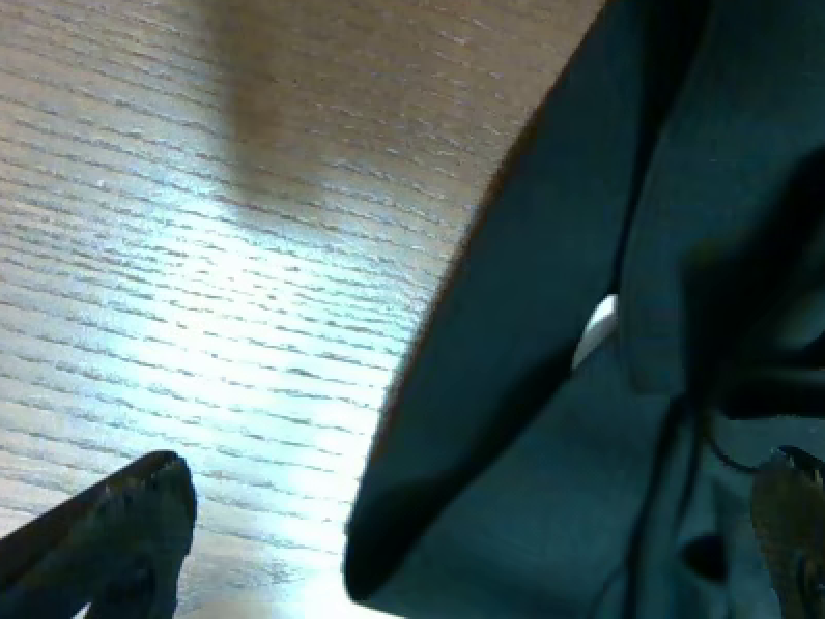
[request] State the distance between the gripper fingertips and the black garment at pixel <813, 172>. (Unit: centimetres)
[reply] It's 11.7 centimeters.
